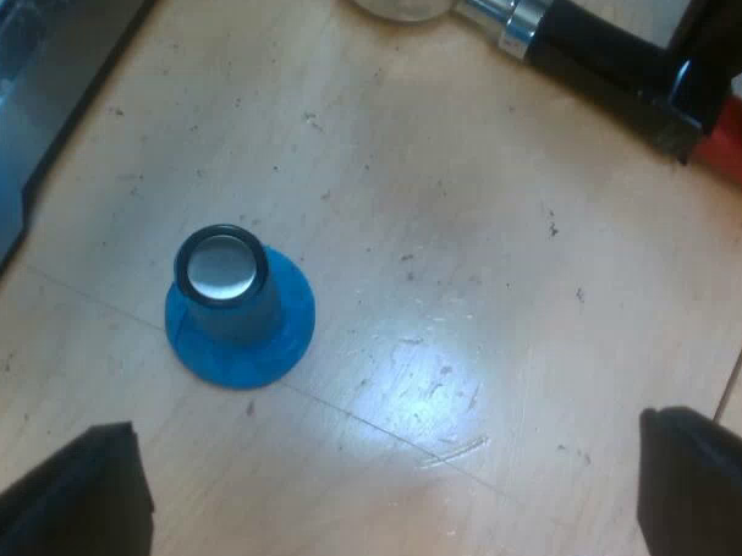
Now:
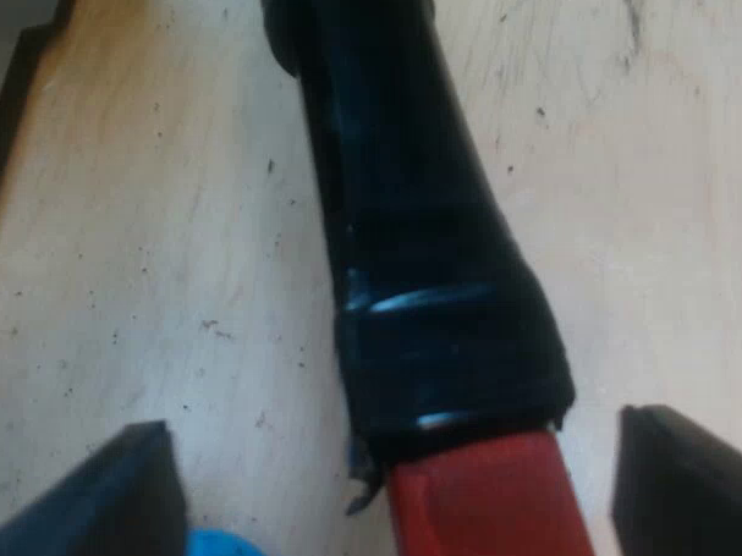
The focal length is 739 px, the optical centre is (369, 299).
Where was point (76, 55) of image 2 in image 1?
out of view
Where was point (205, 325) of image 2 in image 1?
[307, 115]
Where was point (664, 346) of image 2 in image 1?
[631, 240]
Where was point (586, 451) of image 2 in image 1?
[550, 291]
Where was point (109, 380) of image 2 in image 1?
[226, 130]
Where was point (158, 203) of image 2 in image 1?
[298, 15]
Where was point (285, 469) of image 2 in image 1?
[335, 233]
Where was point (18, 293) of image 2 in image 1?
[177, 45]
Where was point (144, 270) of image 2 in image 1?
[274, 61]
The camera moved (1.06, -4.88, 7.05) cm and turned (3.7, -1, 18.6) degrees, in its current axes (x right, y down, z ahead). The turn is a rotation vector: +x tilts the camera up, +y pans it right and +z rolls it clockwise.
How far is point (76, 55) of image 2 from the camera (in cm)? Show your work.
Match in image 1: out of view, so can't triangulate
Estimated depth ≈ 24.2 cm
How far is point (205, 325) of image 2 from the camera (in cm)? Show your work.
Match in image 1: (307, 115)
Lens distortion: small
Corrected for the turn = (307, 115) rotated by (-3.7, 1, -18.6) degrees = (273, 191)
Disparity in y = 191 - 325 = -134 px
Pixels from centre = 191 - 299 = -108 px
Depth = (focal length · move down - pixels from centre · move ahead) / disparity = (739 · (-4.88) - (-108) · 7.05) / (-134) = (-3606.32 - (-761.4)) / (-134) = -2844.92 / (-134) = 21.2 cm
